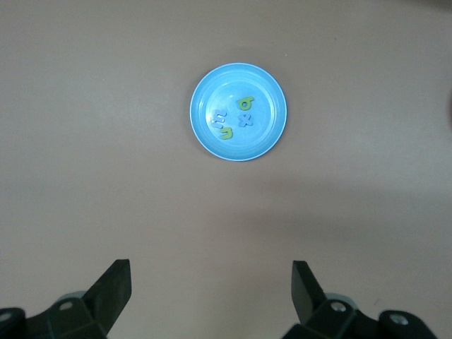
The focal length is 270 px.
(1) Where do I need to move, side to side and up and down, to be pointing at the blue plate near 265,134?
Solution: Right by 8.9cm, up by 10.6cm.
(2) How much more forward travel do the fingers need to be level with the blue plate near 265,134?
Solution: 42.8cm.
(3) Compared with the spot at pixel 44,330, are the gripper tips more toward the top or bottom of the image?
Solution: Top.
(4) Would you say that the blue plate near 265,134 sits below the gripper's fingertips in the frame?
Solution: No.
